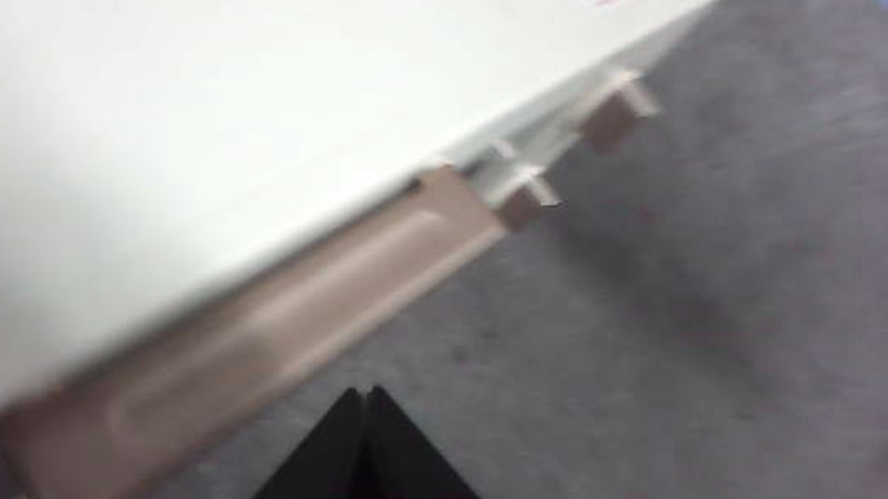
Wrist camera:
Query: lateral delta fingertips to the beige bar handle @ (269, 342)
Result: Left 2.4 cm
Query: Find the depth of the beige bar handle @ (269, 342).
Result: 17.6 cm
